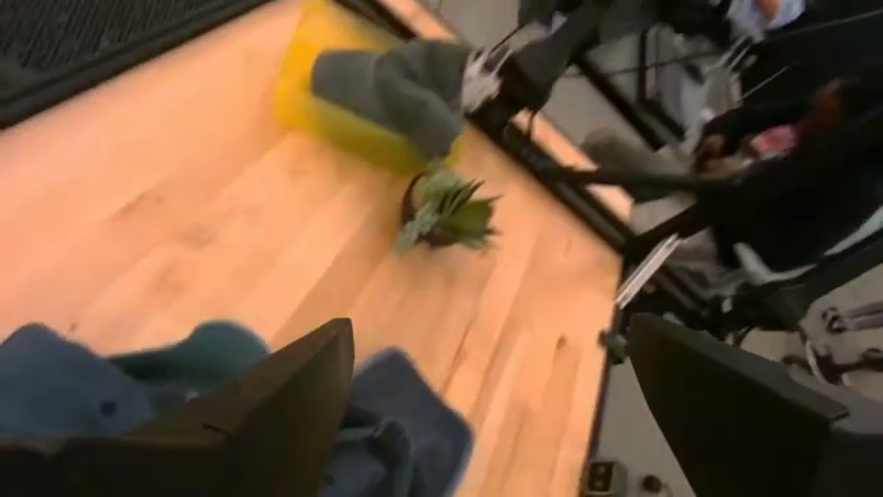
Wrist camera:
the small potted succulent distance (gripper tips)	16.7 inches.
